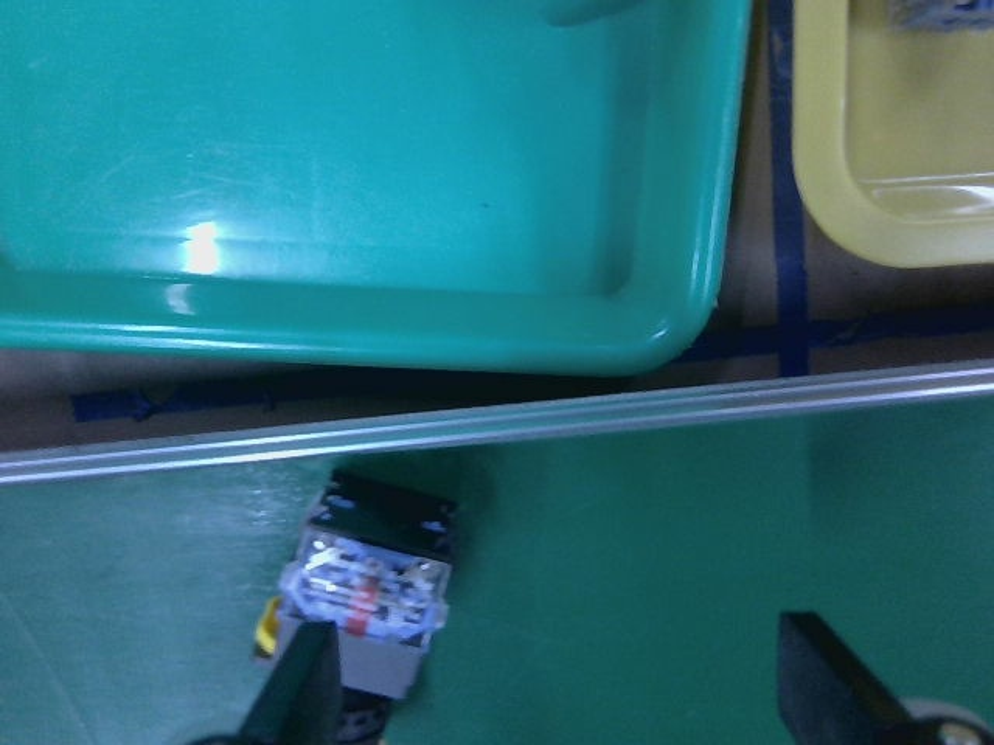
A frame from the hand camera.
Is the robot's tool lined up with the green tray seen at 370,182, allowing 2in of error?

no

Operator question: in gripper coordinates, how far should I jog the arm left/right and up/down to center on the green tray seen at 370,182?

left: 2.1in, up: 4.3in

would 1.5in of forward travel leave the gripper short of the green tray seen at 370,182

yes

